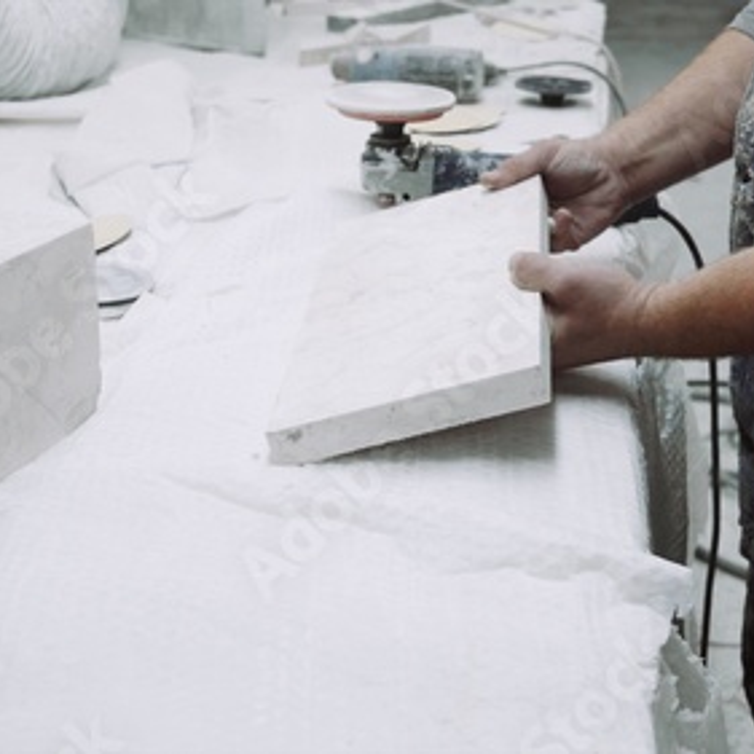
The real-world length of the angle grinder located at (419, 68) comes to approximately 27 centimetres.
